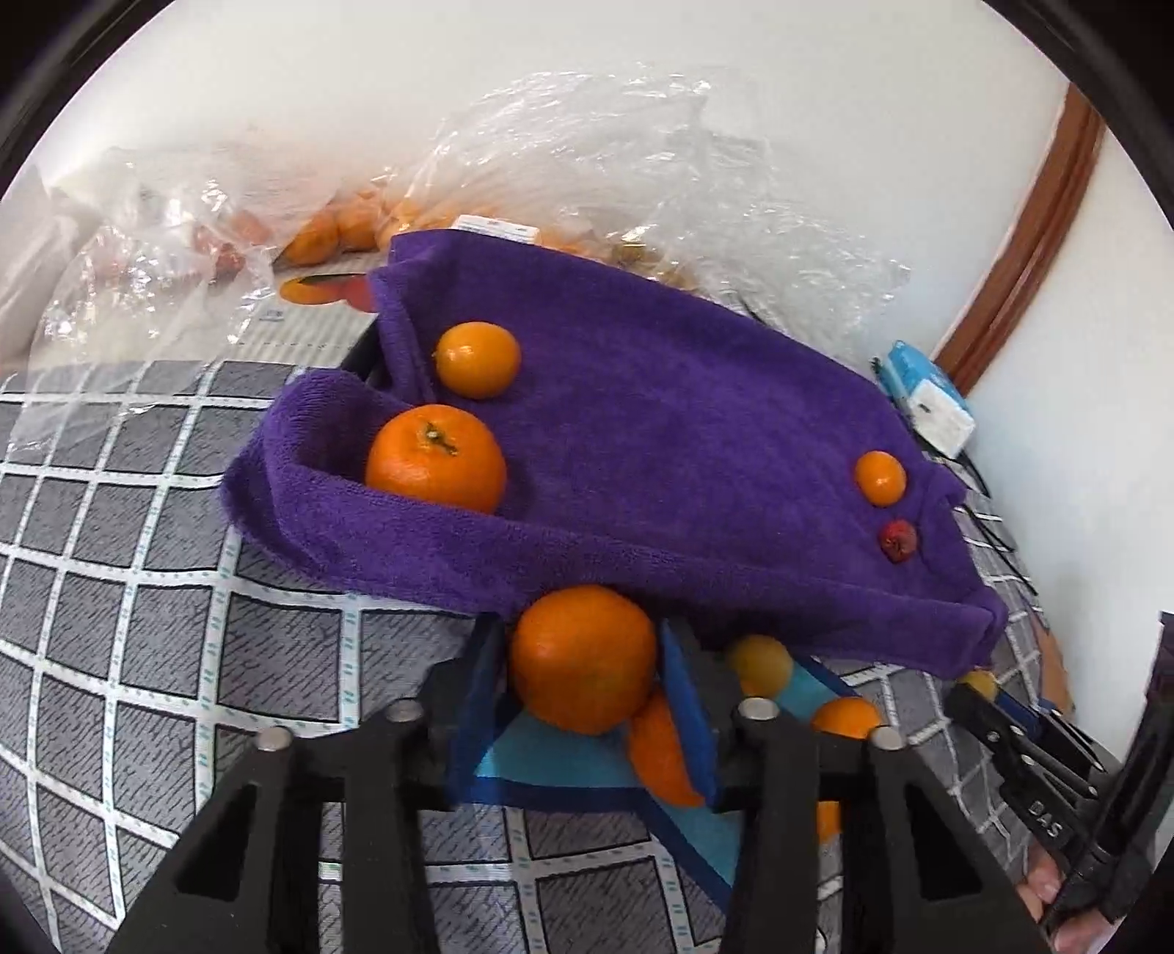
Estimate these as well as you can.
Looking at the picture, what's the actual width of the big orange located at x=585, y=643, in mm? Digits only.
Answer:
36
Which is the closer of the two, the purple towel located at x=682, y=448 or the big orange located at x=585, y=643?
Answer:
big orange
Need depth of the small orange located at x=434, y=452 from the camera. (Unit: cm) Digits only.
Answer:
11.4
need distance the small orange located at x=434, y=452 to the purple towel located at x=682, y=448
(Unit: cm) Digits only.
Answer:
12.4
